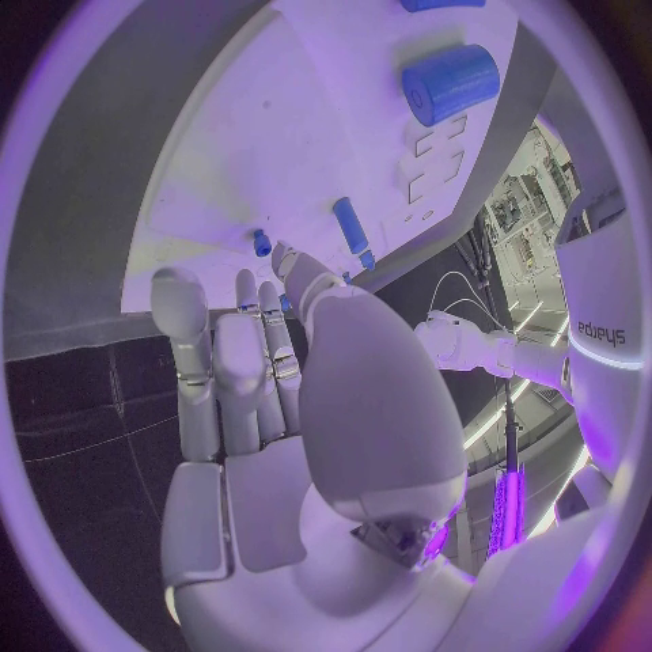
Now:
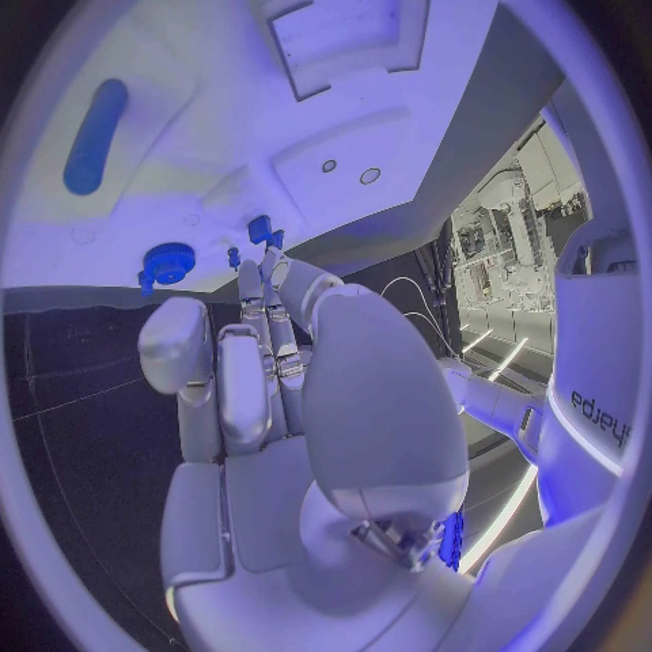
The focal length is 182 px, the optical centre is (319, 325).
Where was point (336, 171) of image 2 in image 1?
[409, 217]
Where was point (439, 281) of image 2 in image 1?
[480, 264]
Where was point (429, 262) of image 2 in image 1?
[469, 249]
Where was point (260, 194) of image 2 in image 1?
[370, 238]
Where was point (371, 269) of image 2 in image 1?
[418, 271]
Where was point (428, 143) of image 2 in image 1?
[457, 185]
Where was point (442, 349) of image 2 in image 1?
[490, 325]
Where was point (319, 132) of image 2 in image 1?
[405, 204]
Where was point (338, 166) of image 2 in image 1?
[411, 215]
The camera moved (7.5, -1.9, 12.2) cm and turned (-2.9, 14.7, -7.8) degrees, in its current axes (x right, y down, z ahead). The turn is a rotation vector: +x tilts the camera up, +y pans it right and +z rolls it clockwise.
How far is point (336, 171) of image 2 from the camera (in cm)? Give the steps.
Match in image 1: (409, 217)
Lens distortion: too large to triangulate
Estimated depth ≈ 14.1 cm
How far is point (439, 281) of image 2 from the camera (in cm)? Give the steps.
Match in image 1: (480, 264)
Lens distortion: too large to triangulate
Estimated depth ≈ 60.6 cm
